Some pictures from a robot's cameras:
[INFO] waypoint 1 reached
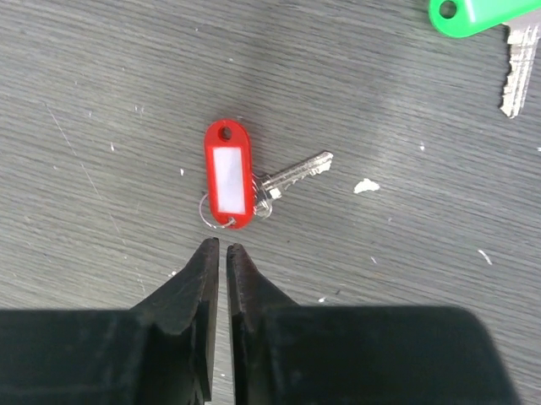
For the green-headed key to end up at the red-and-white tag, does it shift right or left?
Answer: left
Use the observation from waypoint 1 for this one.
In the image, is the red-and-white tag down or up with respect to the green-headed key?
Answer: down
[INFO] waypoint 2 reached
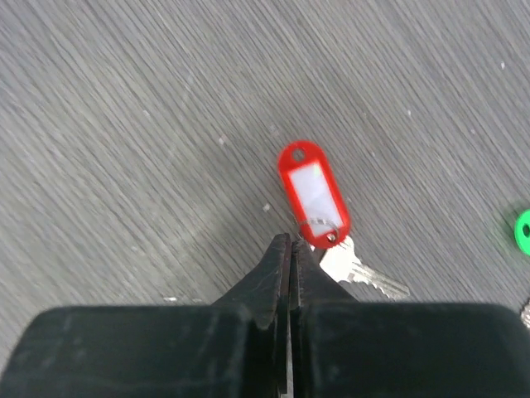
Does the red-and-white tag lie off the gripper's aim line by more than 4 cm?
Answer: nope
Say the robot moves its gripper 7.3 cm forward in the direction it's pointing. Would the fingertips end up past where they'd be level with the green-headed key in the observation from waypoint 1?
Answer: yep
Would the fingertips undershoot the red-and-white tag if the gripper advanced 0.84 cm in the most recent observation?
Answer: yep
